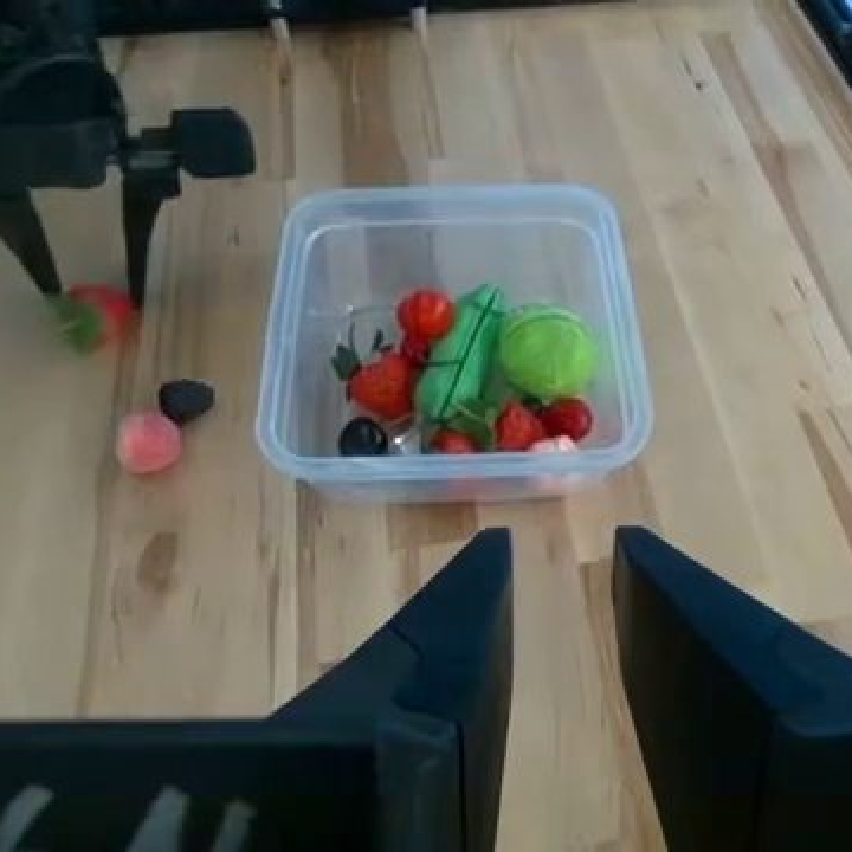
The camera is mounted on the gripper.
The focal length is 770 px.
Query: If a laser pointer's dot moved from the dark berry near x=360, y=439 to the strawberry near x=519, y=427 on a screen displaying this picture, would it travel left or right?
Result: right
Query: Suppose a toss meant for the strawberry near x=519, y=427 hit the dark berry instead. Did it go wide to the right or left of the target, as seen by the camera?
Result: left
